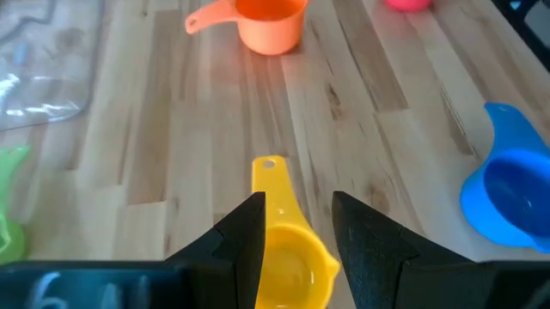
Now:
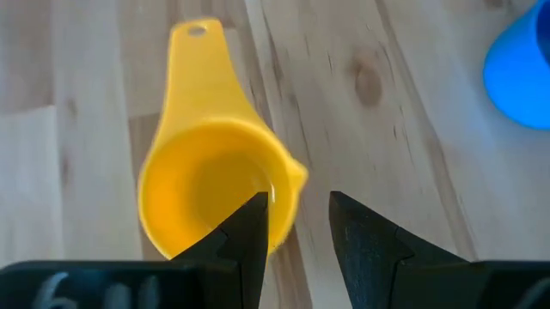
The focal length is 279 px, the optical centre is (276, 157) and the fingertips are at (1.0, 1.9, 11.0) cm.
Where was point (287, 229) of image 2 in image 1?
[325, 305]
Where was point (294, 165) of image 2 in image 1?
[332, 260]
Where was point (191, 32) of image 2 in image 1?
[265, 165]
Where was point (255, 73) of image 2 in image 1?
[301, 189]
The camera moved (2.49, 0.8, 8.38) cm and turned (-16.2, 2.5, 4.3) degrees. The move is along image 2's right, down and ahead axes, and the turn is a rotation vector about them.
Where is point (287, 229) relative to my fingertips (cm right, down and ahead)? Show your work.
In image 1: (325, 305)
Lens distortion: small
With the camera's turn undone = (325, 305) rotated by (16.2, -2.5, -4.3) degrees = (315, 211)
Shift in x = 315 − 287 = 28 px
Pixels from centre = 315 − 276 = 39 px
Depth = (focal length × move right − pixels from centre × move ahead) / shift = (279 × 2.49 − 39 × 8.38) / 28 = (694.71 − 326.82) / 28 = 367.89 / 28 = 13.1 cm
Right of the camera = (x − centre x) × depth / focal length = (287 − 276) × 13.1 / 279 = 0.5 cm
Down from the camera = (y − centre y) × depth / focal length = (229 − 157) × 13.1 / 279 = 3.4 cm
Offset = (right, down, depth) − fingertips = (0.5, 3.4, 13.1) − (1.0, 1.9, 11.0) = (-0.5, 1.5, 2.1) cm
Between the fingers? no
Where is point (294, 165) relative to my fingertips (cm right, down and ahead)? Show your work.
In image 1: (332, 260)
Lens distortion: small
With the camera's turn undone = (332, 260) rotated by (16.2, -2.5, -4.3) degrees = (321, 173)
Shift in x = 321 − 294 = 27 px
Pixels from centre = 321 − 276 = 45 px
Depth = (focal length × move right − pixels from centre × move ahead) / shift = (279 × 2.49 − 45 × 8.38) / 27 = (694.71 − 377.1) / 27 = 317.61 / 27 = 11.8 cm
Right of the camera = (x − centre x) × depth / focal length = (294 − 276) × 11.8 / 279 = 0.8 cm
Down from the camera = (y − centre y) × depth / focal length = (165 − 157) × 11.8 / 279 = 0.3 cm
Offset = (right, down, depth) − fingertips = (0.8, 0.3, 11.8) − (1.0, 1.9, 11.0) = (-0.2, -1.6, 0.8) cm
Between the fingers? maybe
